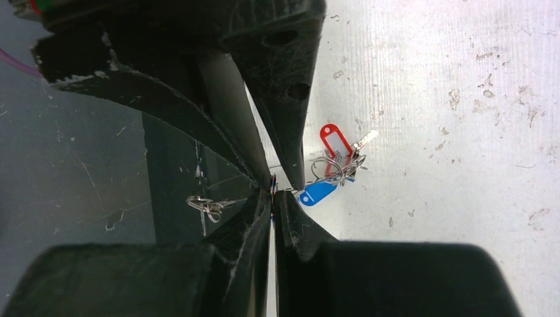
Work out how far left or right the blue tag located at (317, 191) is from the claw. Measure in mm. No need to be exact.

right by 49

Along the line the hand is pointing, how far ahead of the fingertips does the blue tag located at (317, 191) lie (mm)? No need to be exact. Just the number.

101

